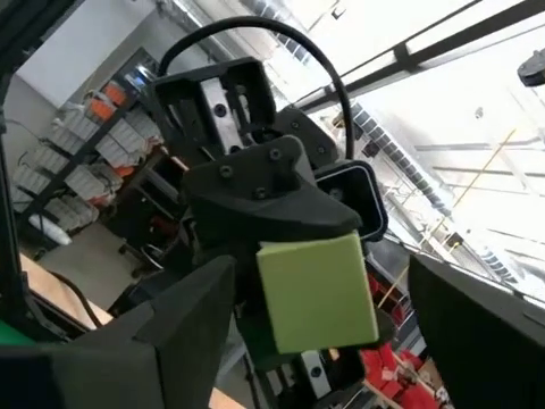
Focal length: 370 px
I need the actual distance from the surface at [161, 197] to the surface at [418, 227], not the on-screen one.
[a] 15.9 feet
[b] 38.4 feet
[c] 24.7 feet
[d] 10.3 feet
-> d
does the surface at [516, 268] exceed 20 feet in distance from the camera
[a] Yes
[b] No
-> b
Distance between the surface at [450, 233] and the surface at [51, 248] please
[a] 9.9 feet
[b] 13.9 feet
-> b
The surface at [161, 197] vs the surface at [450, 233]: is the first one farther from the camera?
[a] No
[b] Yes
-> a
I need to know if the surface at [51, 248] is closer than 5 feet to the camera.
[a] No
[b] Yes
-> a
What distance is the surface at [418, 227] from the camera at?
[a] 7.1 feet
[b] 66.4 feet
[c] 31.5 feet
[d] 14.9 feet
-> d
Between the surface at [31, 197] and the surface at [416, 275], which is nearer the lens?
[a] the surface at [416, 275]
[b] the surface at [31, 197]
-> a
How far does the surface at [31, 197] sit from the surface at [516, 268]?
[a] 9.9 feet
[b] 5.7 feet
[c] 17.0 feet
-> c
